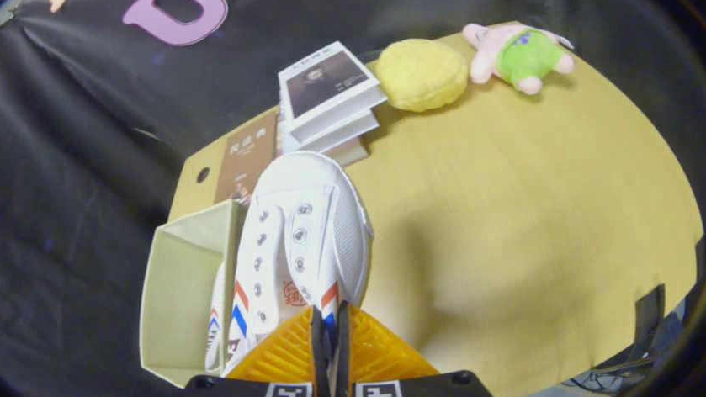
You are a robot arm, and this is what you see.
Q1. How far into the scene is the surface at <538, 82>, counting from the camera?
A1. 0.337 m

Q2. Which lies at the greater depth: the surface at <204, 184> or the surface at <558, 236>?
A2. The surface at <204, 184>

Q3. How far does the surface at <208, 251> sit from the surface at <159, 37>?
A3. 0.759 m

Q4. Kindly provide the distance between the surface at <472, 306> and the surface at <204, 184>.
A4. 0.711 m

Q5. Could you estimate how far the surface at <472, 306> is from the camera?
A5. 0.294 m

Q6. Which sits closer to the camera, the surface at <159, 37> or the surface at <464, 355>, in this frame?
A6. The surface at <464, 355>

